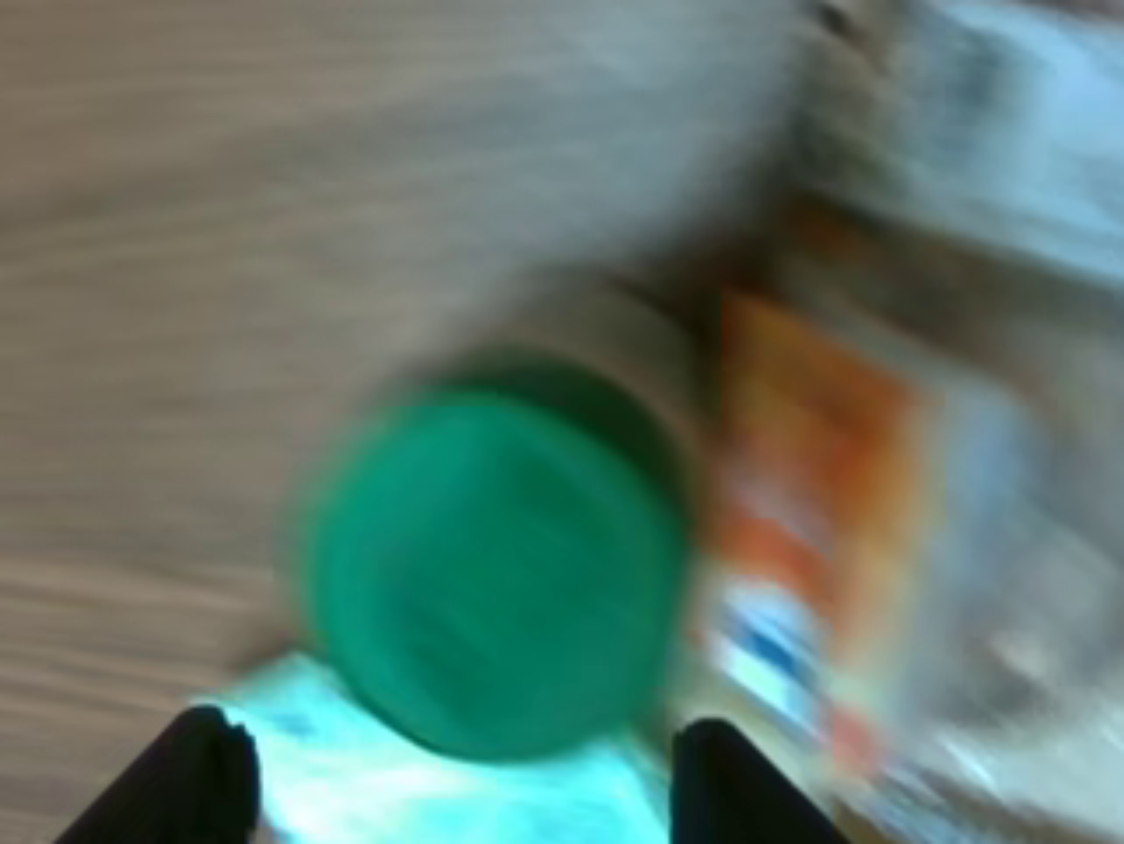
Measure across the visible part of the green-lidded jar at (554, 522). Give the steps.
True span: about 6.0 cm
Edges: (314, 514), (692, 527)
Span in pixels = sqrt((692 - 314)^2 + (527 - 514)^2) = 378 px
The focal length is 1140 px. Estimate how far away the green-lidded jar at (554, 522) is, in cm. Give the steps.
Distance from the camera = focal length * true span / span in pixels = 1140 * 6.0 / 378 = 18.1 cm
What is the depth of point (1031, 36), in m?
0.192
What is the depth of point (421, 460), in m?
0.177
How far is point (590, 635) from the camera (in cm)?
17.9
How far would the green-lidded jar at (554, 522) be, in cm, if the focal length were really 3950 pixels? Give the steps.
Distance from the camera = focal length * true span / span in pixels = 3950 * 6.0 / 378 = 62.7 cm
